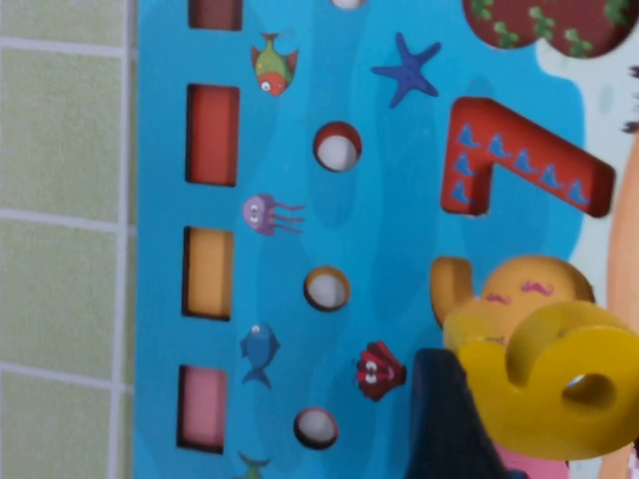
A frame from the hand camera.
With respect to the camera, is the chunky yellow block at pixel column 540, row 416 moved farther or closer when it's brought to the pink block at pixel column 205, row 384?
farther
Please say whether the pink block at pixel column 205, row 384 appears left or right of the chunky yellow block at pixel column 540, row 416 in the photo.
left
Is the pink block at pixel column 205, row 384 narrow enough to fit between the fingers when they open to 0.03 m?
Yes.
